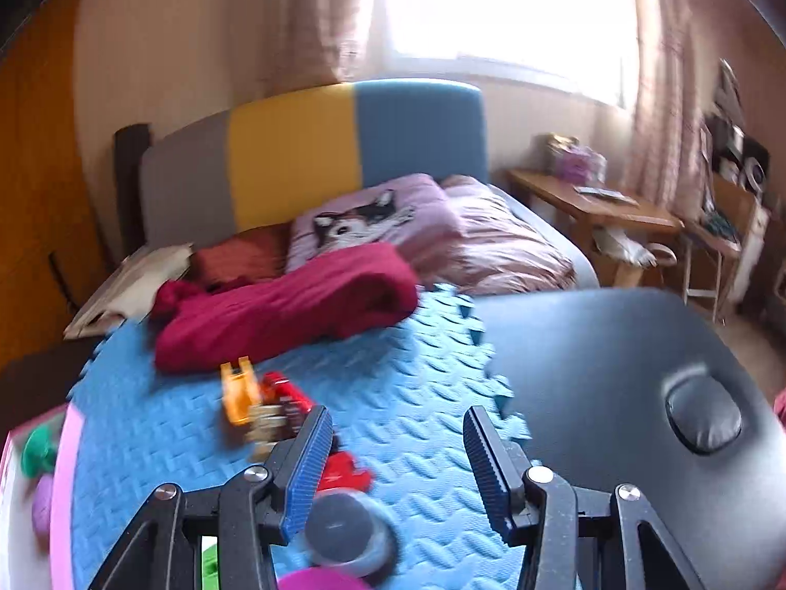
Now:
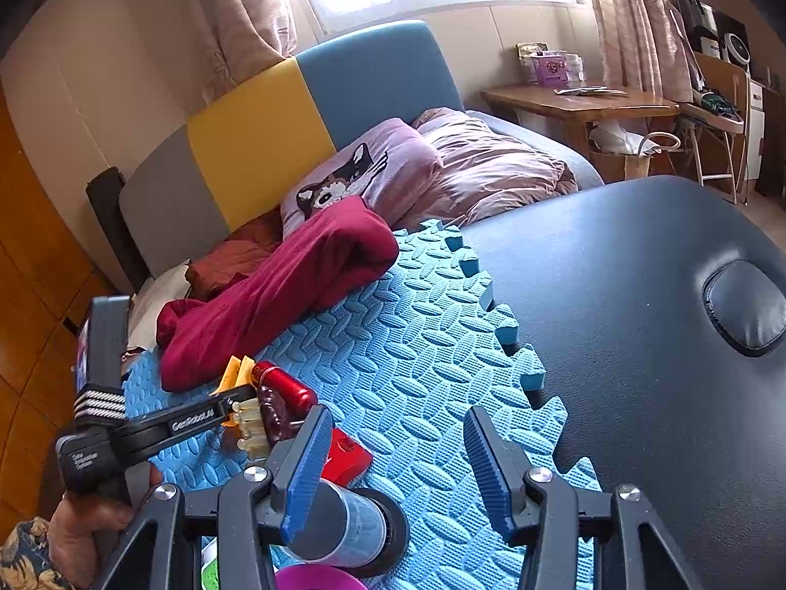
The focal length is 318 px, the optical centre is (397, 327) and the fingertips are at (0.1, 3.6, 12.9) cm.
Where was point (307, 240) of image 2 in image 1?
[341, 270]
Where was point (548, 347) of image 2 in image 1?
[534, 419]
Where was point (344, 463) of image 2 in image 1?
[346, 484]
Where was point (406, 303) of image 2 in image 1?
[416, 354]
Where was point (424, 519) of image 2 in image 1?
[416, 544]
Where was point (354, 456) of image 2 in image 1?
[356, 478]
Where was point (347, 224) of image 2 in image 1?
[387, 269]
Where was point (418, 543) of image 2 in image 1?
[408, 564]
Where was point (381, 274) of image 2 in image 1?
[396, 322]
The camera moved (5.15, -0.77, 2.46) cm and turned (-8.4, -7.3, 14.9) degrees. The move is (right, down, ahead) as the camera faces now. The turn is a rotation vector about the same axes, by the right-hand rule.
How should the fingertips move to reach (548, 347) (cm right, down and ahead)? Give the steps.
Same point in image 1: (534, 419)
Lens distortion: too large to triangulate
Depth by eye ≈ 21.9 cm
Right of the camera ≈ 11.3 cm
Down from the camera ≈ 1.5 cm
Offset = (right, down, depth) - fingertips = (11.3, 1.5, 21.9) - (0.1, 3.6, 12.9) = (11.2, -2.1, 9.0) cm
Would closing now pinch that exact spot? no
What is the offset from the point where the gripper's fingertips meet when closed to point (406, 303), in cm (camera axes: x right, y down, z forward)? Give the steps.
Same point in image 1: (416, 354)
Lens distortion: small
With the camera's turn undone = (416, 354) rotated by (8.4, 7.3, -14.9) degrees = (457, 297)
Disparity in x = 457 - 406 = 51 px
Pixels from centre = 457 - 397 = 60 px
Depth = (focal length · move right - pixels from centre · move ahead) / disparity = (318 · 5.15 - 60 · 2.46) / 51 = (1637.7 - 147.6) / 51 = 1490.1 / 51 = 29.2 cm
Right of the camera = (x - centre x) · depth / focal length = (406 - 397) · 29.2 / 318 = 0.8 cm
Down from the camera = (y - centre y) · depth / focal length = (303 - 327) · 29.2 / 318 = -2.2 cm
Offset = (right, down, depth) - fingertips = (0.8, -2.2, 29.2) - (0.1, 3.6, 12.9) = (0.7, -5.8, 16.3) cm
Would closing now pinch that exact spot? no
